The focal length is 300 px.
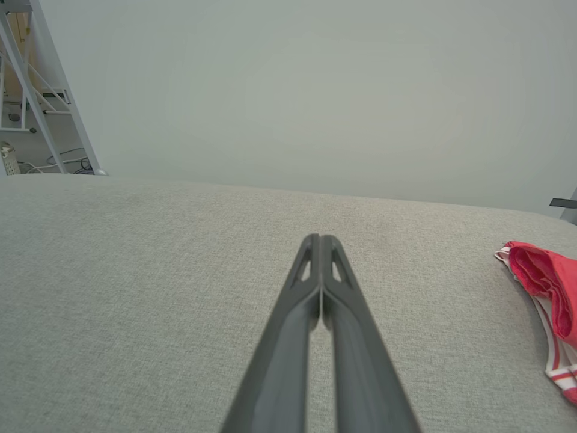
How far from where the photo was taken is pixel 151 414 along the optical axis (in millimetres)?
204

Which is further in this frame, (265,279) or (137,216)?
(137,216)

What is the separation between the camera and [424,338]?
0.24m

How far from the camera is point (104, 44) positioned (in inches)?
25.83

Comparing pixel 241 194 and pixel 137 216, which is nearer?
pixel 137 216

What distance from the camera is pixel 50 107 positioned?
2573 millimetres

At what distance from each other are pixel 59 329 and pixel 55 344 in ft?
0.05

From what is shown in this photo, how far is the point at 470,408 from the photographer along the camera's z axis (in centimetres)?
19.4

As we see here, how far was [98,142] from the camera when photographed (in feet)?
2.67

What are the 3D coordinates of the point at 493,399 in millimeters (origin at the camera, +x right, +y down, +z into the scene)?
(147, 132, 197)

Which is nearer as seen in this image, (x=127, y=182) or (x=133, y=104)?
(x=127, y=182)

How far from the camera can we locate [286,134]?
666 millimetres

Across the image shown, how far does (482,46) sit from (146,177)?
2.730ft

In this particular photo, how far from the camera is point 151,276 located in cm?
30.8

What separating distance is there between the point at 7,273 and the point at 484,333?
47.7 centimetres

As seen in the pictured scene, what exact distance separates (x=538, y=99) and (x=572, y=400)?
54.5 centimetres

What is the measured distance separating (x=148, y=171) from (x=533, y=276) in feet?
2.79

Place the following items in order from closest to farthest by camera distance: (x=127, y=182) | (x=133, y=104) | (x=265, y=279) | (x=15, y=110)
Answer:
(x=265, y=279), (x=127, y=182), (x=133, y=104), (x=15, y=110)

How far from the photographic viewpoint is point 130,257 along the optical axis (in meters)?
0.34

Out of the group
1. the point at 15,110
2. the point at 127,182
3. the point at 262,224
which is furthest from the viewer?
the point at 15,110

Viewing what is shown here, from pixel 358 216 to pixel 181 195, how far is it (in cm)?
27.1

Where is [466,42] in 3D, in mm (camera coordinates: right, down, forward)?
(315, -310, 492)

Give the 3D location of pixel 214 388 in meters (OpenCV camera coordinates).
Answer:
(-0.053, 0.125, 0.215)
